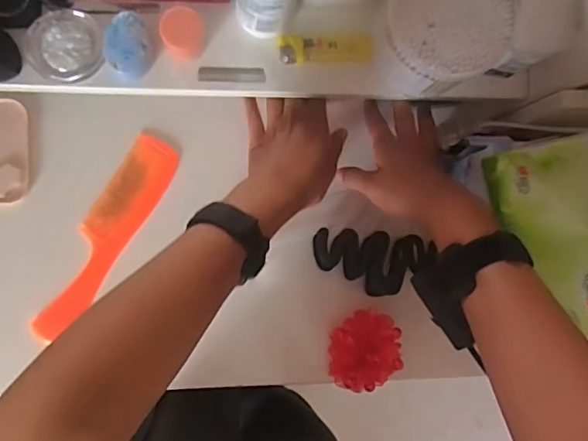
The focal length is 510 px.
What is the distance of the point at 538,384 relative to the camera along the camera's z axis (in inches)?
11.23

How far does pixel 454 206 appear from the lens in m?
0.36

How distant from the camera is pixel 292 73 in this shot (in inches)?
17.77

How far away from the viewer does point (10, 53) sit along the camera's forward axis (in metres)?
0.42

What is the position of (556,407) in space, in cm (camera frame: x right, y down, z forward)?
(14.3, 10.2, 27.6)

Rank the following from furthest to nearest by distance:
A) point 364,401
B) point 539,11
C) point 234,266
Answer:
point 364,401
point 539,11
point 234,266

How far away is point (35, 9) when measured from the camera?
42.4cm

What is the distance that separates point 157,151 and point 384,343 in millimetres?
290

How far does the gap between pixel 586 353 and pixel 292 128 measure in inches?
11.33

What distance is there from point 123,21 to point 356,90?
0.680 feet

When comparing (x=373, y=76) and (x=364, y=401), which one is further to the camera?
(x=364, y=401)

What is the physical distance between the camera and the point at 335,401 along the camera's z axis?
4.033 ft

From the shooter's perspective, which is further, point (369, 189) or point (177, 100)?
point (177, 100)

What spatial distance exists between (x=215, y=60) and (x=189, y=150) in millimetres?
101

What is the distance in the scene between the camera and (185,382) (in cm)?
45.0

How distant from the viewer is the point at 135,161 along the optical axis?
0.50 m

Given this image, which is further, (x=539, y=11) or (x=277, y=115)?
(x=277, y=115)

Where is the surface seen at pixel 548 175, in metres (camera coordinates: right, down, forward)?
(0.201, -0.036, 0.401)

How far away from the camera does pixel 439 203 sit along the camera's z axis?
1.210 feet

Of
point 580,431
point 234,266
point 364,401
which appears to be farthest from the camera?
point 364,401

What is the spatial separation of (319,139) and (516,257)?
0.650ft

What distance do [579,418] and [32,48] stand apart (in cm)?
46.5

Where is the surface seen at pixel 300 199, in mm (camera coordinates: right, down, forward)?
(5, -18, 422)
